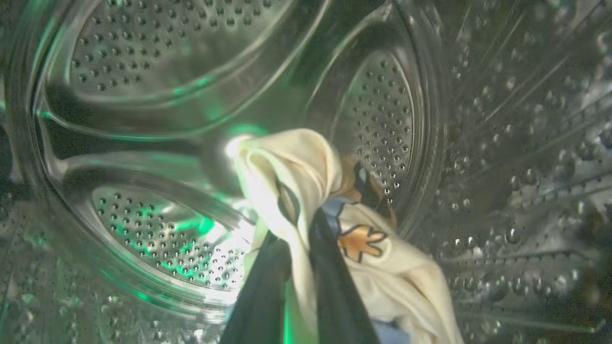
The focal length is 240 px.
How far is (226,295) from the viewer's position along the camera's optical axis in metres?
0.311

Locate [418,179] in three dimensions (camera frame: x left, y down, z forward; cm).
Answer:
(-14.6, 1.7, 30.4)

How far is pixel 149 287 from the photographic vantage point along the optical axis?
30.3 cm

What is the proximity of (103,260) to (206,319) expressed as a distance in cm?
15.2

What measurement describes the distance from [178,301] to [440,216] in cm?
35.6

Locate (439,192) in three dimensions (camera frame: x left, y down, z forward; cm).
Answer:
(-16.6, 3.2, 28.7)

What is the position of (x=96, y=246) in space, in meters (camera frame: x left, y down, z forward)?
(0.261, 0.101, 0.283)

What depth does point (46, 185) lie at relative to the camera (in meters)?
0.244

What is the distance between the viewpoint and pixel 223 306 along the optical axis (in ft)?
1.027

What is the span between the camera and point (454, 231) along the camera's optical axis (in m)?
0.264

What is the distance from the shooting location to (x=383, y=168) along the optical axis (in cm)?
30.4

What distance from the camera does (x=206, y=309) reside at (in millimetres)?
313

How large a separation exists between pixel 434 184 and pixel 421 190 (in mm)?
19

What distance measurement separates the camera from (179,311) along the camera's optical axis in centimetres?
30.7

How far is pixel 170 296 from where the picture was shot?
308mm
